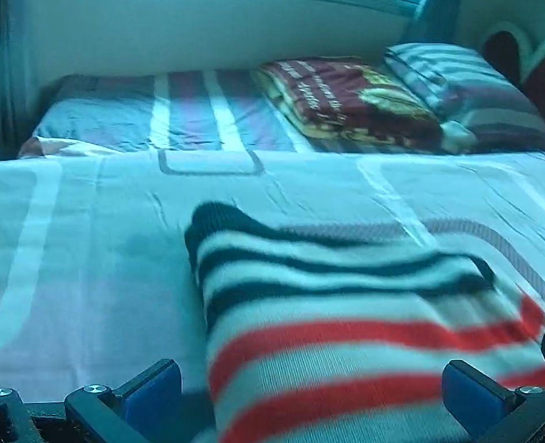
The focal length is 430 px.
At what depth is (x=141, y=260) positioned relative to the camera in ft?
1.01

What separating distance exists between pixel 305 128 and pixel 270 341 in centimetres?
111.4

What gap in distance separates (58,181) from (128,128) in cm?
87.9

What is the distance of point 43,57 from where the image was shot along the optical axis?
149.5cm

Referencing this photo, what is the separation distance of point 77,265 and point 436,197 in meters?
0.36

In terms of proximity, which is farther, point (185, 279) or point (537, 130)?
point (537, 130)

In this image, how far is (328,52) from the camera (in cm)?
184.7

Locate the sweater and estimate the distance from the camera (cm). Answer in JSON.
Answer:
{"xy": [359, 342], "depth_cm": 18.8}

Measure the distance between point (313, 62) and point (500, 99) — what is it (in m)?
0.70

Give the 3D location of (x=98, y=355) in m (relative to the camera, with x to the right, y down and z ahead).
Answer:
(-0.107, 0.078, 0.235)

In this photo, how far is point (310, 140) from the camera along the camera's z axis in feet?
4.12

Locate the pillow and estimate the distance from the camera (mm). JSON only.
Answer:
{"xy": [462, 93], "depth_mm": 1347}

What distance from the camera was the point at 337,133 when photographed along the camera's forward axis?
1.25 metres

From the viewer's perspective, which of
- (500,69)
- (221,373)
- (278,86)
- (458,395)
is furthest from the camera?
(500,69)

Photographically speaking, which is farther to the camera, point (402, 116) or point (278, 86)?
point (278, 86)

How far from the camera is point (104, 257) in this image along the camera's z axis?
0.30 m

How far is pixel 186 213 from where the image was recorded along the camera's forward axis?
36.2 centimetres

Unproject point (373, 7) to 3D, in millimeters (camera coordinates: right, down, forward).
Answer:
(446, -1015, 1796)

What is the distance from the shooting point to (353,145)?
1261mm
